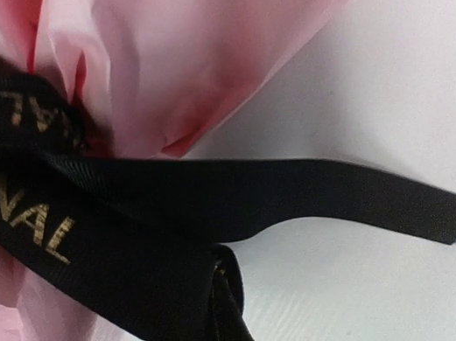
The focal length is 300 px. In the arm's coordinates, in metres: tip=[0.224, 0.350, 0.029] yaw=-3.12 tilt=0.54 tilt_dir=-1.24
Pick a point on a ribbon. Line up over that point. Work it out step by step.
Ribbon: pixel (278, 192)
Where the gripper would land: (219, 252)
Offset right in the picture ≈ 0.025 m
Offset up in the picture ≈ 0.027 m
Picture right, in the arm's axes = (cos(yaw), sin(yaw)) = (cos(-3.12), sin(-3.12)) = (-1.000, -0.022)
Picture up, in the arm's axes = (-sin(yaw), cos(yaw)) = (0.022, -1.000)
Move = offset right · picture right + offset up · picture up = 0.025 · (-1.000, -0.022) + 0.027 · (0.022, -1.000) = (-0.024, -0.028) m
New position = tip + move = (0.224, 0.350) + (-0.024, -0.028) = (0.200, 0.322) m
Length of the move = √((-0.024)² + (-0.028)²) = 0.037 m
Lined up before the move (within 0.02 m)? 0.037 ≥ 0.02, so no
